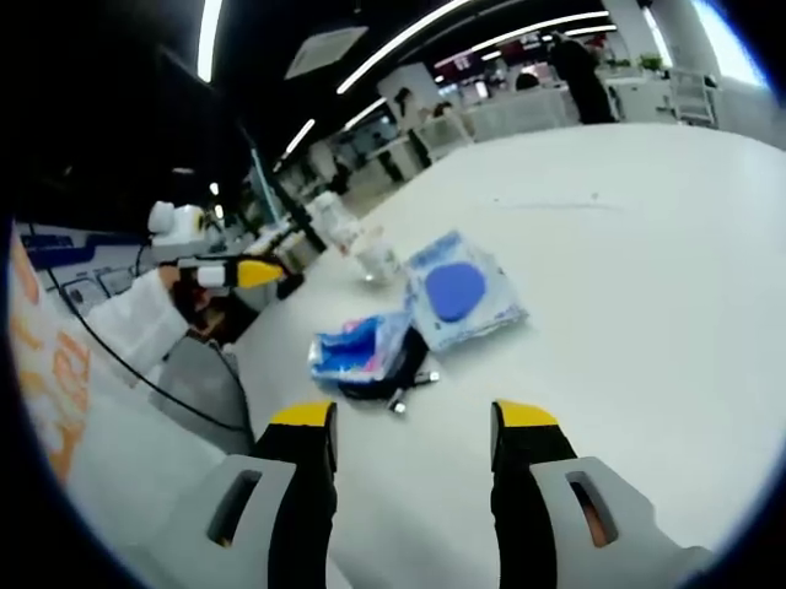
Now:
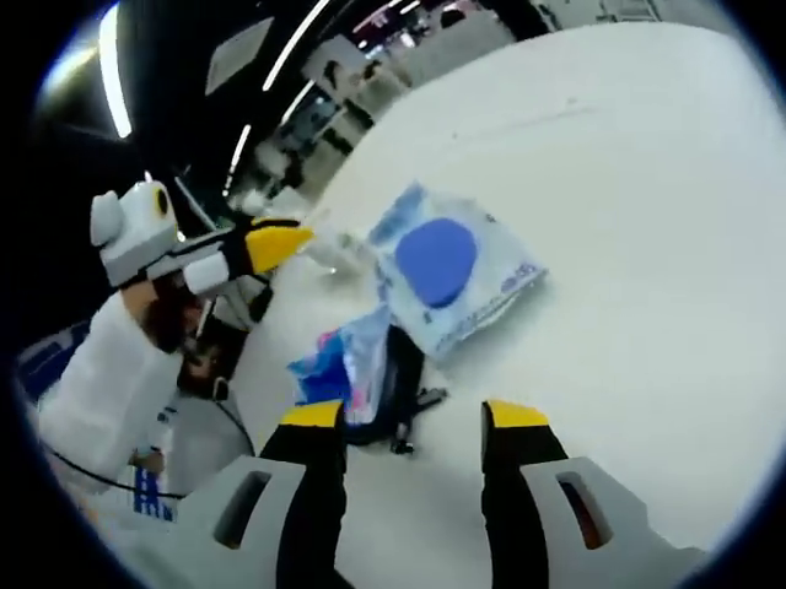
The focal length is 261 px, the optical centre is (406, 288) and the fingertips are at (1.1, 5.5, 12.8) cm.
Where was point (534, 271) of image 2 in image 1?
[519, 312]
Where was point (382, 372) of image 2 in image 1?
[396, 352]
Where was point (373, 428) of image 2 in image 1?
[380, 387]
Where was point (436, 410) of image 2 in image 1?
[428, 388]
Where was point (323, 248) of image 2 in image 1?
[373, 257]
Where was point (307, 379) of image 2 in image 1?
[331, 347]
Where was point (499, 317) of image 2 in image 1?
[486, 334]
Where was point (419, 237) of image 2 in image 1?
[446, 272]
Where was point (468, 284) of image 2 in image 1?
[473, 311]
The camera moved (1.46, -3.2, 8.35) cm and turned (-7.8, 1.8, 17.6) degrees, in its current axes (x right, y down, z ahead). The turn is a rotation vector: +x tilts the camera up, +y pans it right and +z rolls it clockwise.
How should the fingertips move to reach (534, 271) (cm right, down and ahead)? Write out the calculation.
Same point in image 1: (519, 312)
Lens distortion: small
Corrected for the turn = (519, 312) rotated by (7.8, -1.8, -17.6) degrees = (507, 243)
Shift in y = 243 - 271 = -28 px
Pixels from centre = 243 - 288 = -45 px
Depth = (focal length × move down - pixels from centre × move ahead) / shift = (261 × (-3.2) - (-45) × 8.35) / (-28) = (-835.2 - (-375.75)) / (-28) = -459.45 / (-28) = 16.4 cm
Right of the camera ≈ 8.9 cm
Down from the camera ≈ -1.1 cm
Offset = (right, down, depth) - fingertips = (8.9, -1.1, 16.4) - (1.1, 5.5, 12.8) = (7.8, -6.6, 3.6) cm
If I closed now, would that point be between the fingertips? no
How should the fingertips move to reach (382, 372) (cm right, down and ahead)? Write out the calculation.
Same point in image 1: (396, 352)
Lens distortion: small
Corrected for the turn = (396, 352) rotated by (7.8, -1.8, -17.6) degrees = (402, 317)
Shift in y = 317 - 372 = -55 px
Pixels from centre = 317 - 288 = 29 px
Depth = (focal length × move down - pixels from centre × move ahead) / shift = (261 × (-3.2) - 29 × 8.35) / (-55) = (-835.2 - 242.15) / (-55) = -1077.35 / (-55) = 19.6 cm
Right of the camera ≈ -1.9 cm
Down from the camera ≈ 6.6 cm
Offset = (right, down, depth) - fingertips = (-1.9, 6.6, 19.6) - (1.1, 5.5, 12.8) = (-3.0, 1.1, 6.8) cm
If I closed now, would that point be between the fingertips? no
